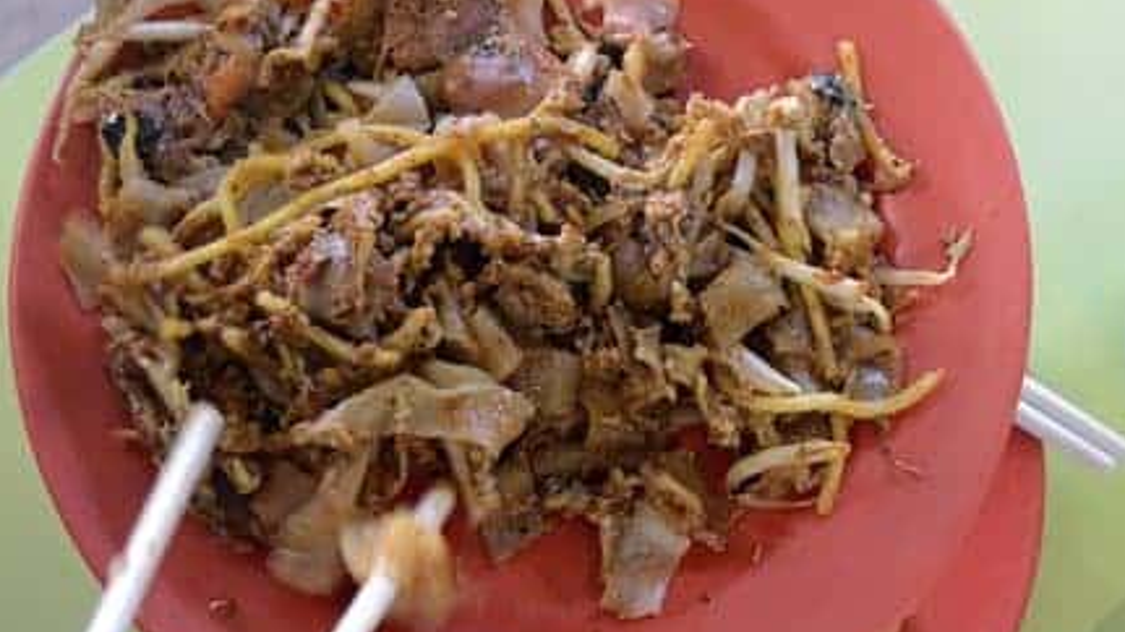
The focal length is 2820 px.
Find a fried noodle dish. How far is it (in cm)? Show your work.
Position in the image: (481, 257)
Edges: (58, 147), (935, 374)
Size in the image = sqrt((935 - 58)**2 + (374 - 147)**2) = 906 px
Actual size ~ 21.7 cm
Depth = focal length * actual size / size in the image = 2820 * 21.7 / 906 = 67.5 cm
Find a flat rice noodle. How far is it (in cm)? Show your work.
Position in the image: (426, 413)
Edges: (296, 429), (533, 408)
Size in the image = sqrt((533 - 296)**2 + (429 - 408)**2) = 238 px
Actual size ~ 5.5 cm
Depth = focal length * actual size / size in the image = 2820 * 5.5 / 238 = 65.2 cm
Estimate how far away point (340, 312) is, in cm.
65.4
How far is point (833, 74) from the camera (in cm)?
69.3
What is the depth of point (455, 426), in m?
0.66
